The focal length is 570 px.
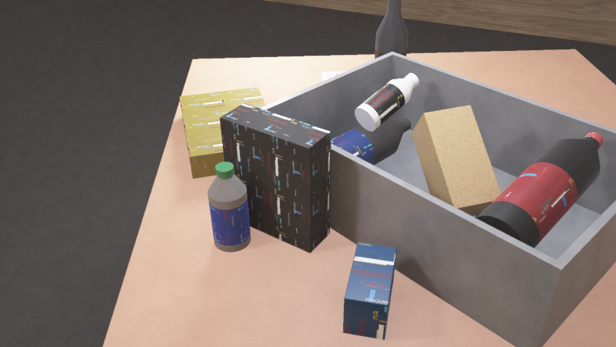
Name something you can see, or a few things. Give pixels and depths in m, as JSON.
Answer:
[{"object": "bottle", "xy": [546, 190], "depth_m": 0.841}, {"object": "box", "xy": [456, 160], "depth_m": 0.970}]

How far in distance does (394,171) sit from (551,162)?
1.207 feet

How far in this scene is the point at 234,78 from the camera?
159.3cm

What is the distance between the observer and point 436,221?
33.12 inches

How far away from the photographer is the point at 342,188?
3.211 ft

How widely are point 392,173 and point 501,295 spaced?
43.1cm

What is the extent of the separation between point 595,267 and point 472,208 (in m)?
0.205

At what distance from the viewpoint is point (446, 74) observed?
1201mm

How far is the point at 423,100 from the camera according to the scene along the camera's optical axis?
4.183ft

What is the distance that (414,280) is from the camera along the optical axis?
93.3 centimetres

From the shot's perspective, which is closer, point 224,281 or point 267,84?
point 224,281

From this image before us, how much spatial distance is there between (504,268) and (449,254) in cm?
8.9

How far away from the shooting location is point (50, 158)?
2.685 meters

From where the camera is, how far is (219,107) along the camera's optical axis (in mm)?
1333

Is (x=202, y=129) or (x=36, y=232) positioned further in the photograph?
(x=36, y=232)

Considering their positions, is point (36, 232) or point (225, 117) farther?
point (36, 232)

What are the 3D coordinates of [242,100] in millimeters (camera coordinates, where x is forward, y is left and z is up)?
(1358, 156, 173)

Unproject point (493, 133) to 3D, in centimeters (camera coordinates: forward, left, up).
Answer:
(117.3, -38.2, 8.3)
